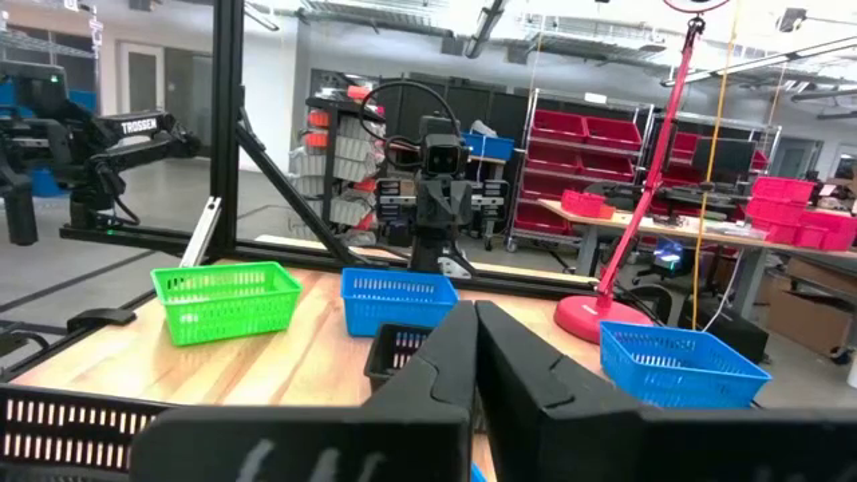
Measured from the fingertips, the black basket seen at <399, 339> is 38 centimetres away.
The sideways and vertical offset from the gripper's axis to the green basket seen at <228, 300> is 23 centimetres to the left and 17 centimetres down.
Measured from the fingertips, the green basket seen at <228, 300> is 43 centimetres away.
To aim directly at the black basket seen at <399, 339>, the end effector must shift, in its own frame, down.
